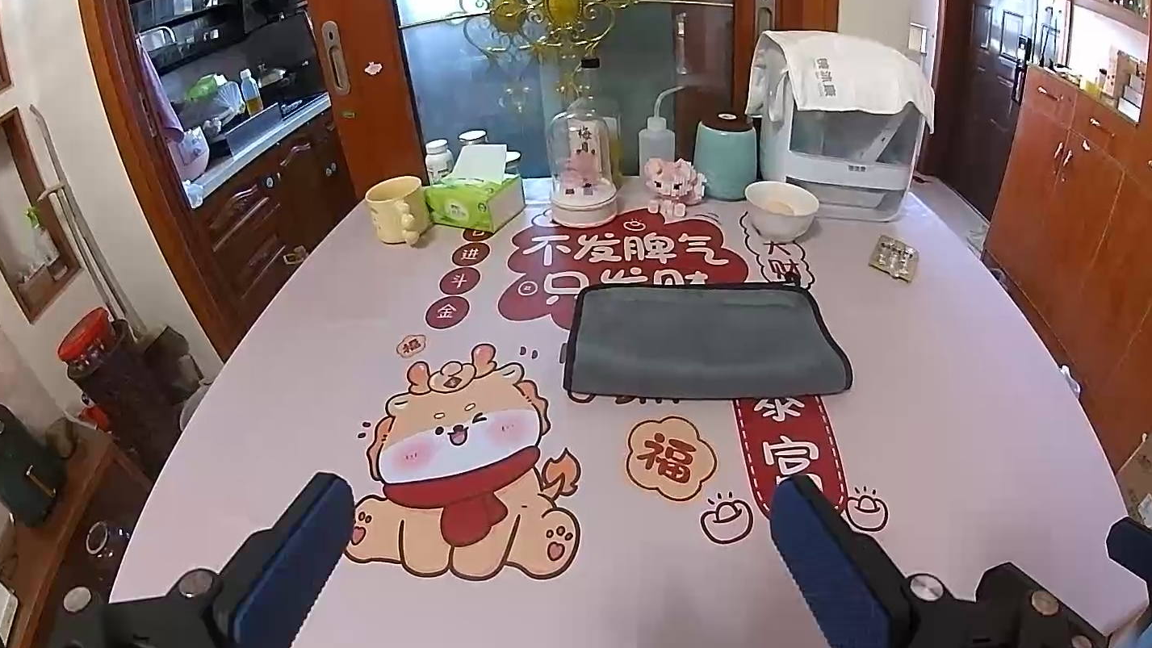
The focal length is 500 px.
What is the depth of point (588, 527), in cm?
38.7
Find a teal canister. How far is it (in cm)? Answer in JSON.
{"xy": [727, 139], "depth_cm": 72.3}
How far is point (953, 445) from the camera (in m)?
0.384
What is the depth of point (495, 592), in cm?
34.9
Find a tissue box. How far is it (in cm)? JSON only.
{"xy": [462, 204], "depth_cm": 75.0}
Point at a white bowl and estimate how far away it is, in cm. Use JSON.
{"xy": [781, 207], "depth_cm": 68.2}
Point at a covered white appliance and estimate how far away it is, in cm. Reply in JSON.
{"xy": [844, 106], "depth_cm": 57.1}
